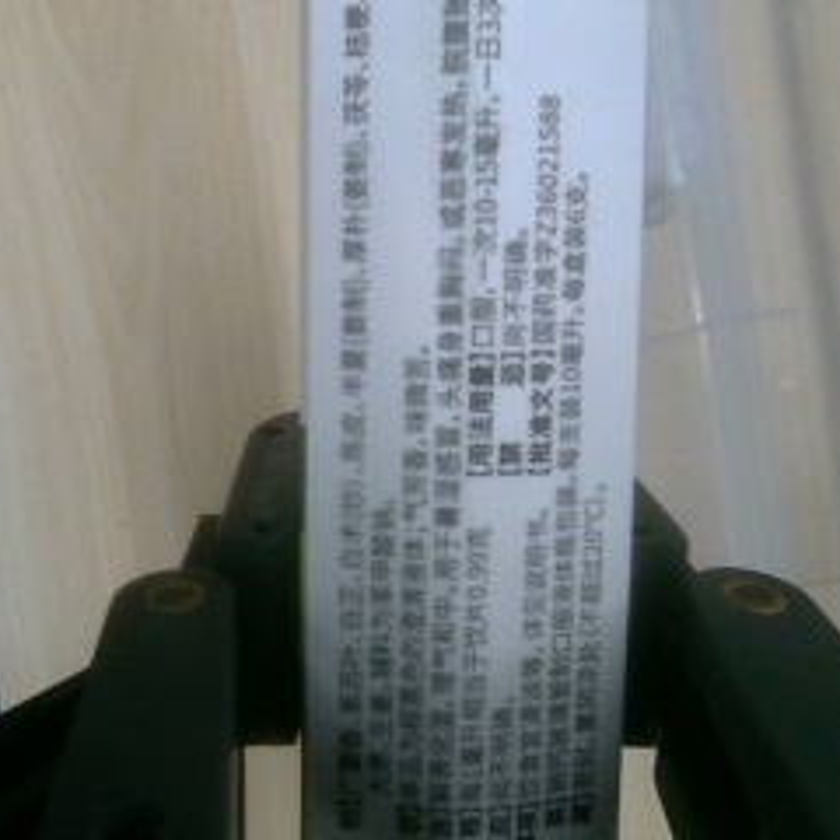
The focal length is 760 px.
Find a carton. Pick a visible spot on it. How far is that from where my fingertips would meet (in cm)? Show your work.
Where the fingertips would meet: at (404, 478), depth ~ 11.2 cm
Carton: at (477, 351), depth ~ 6.9 cm
Ahead = object depth - fingertip depth = 6.9 - 11.2 = -4.3 cm
Right of the fingertips ~ 0.3 cm
Down from the fingertips ~ -1.5 cm
Distance = sqrt(ahead**2 + right**2 + down**2) = sqrt((-4.3)**2 + 0.3**2 + (-1.5)**2) = 4.6 cm
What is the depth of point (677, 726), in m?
0.072
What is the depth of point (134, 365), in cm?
25.8
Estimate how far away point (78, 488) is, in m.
0.258
